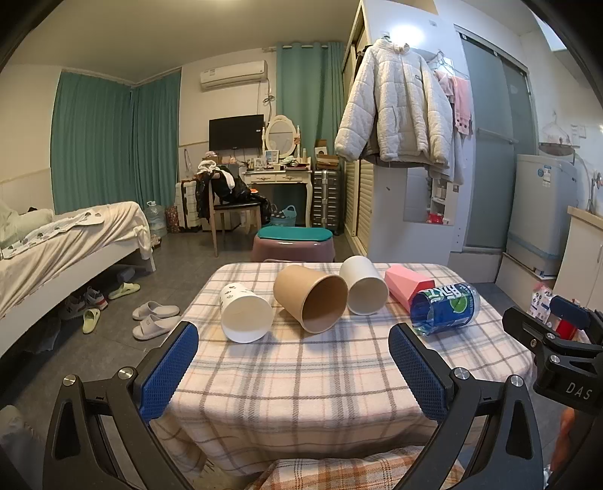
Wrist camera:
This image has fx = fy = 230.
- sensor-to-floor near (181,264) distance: 182.9 cm
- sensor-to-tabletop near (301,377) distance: 24.6 cm
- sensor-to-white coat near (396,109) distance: 89.5 cm
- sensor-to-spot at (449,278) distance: 45.6 cm
